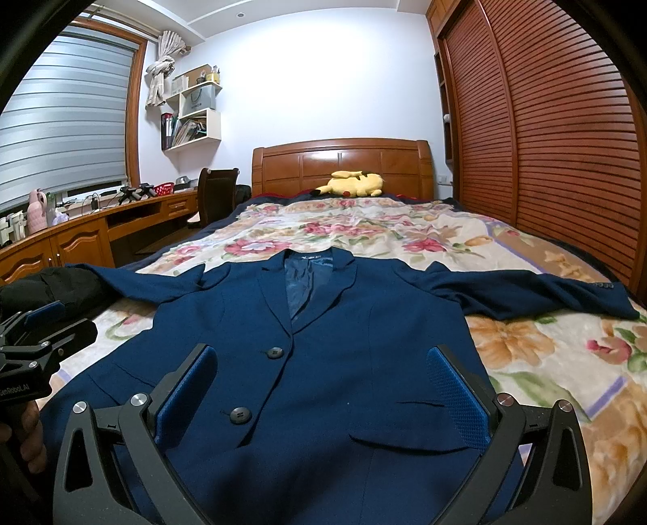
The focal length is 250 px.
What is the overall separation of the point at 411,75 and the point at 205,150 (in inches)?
80.13

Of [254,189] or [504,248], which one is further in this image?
[254,189]

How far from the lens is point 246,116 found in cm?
201.4

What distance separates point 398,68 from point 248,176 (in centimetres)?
176.2

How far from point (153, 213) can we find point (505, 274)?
1.934m

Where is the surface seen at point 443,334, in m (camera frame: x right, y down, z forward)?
(0.123, 0.062, 0.242)

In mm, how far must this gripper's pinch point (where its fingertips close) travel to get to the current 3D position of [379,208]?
1327

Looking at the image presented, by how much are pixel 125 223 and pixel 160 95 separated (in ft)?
5.016

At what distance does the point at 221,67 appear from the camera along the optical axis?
177.6 centimetres

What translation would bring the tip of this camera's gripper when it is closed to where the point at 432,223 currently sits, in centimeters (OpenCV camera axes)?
(37.4, -21.0, 69.8)

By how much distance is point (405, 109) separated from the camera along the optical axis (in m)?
1.878

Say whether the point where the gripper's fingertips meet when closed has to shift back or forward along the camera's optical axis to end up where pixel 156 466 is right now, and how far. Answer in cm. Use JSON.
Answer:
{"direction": "back", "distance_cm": 9.1}

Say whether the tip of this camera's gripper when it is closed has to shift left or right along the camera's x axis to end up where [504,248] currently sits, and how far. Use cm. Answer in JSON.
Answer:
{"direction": "right", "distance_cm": 41.0}

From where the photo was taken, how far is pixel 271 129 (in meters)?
2.092

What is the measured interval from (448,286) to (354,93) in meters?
2.304

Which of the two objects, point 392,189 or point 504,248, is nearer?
point 504,248

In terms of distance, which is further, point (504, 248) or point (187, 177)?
point (187, 177)

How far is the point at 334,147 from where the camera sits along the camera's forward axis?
2.091m

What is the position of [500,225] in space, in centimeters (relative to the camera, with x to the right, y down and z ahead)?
(51.4, -14.2, 62.0)

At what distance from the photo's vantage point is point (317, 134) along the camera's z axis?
2142mm

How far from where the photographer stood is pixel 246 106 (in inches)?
77.76

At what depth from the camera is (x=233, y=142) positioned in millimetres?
2086

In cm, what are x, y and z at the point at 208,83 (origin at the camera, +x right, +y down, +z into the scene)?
(-104.0, -171.3, 169.6)

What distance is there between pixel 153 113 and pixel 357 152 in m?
2.026

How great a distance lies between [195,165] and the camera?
2.091 m
